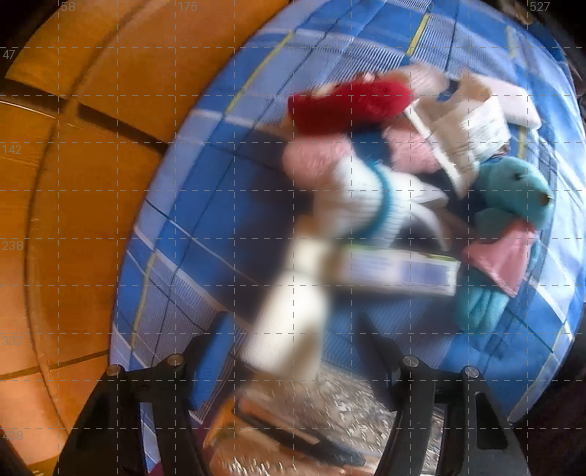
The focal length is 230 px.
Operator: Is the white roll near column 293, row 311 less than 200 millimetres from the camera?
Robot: Yes
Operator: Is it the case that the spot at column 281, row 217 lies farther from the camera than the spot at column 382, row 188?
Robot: Yes
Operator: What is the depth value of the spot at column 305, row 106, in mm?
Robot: 145
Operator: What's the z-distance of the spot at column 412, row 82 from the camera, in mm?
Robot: 128
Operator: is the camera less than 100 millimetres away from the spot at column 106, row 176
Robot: No
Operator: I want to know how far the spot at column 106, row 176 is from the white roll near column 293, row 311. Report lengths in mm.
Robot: 271
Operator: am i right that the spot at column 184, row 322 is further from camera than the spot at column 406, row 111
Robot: Yes
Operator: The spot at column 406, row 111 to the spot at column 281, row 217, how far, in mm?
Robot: 134
